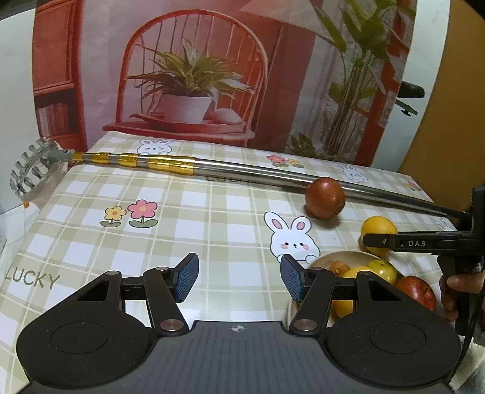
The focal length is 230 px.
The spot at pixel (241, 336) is 144mm above the table.
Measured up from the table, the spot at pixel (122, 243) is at 0mm.
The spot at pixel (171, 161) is 21mm above the table.
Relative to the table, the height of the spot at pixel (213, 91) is 80mm.
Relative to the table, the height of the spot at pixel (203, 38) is 229mm.
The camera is 205mm above the table.
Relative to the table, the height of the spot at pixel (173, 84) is 94mm.
